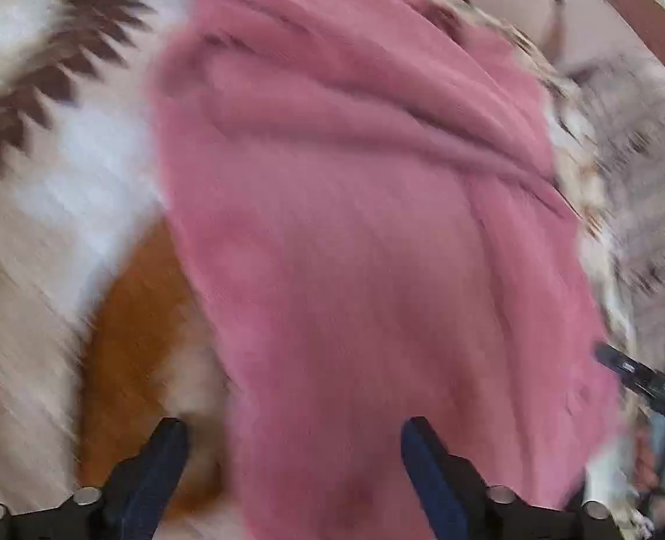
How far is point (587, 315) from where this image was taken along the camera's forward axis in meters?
0.304

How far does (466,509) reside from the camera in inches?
2.81

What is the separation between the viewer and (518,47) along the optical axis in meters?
0.518

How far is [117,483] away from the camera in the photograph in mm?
68

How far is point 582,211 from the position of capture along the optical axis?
1.284 feet
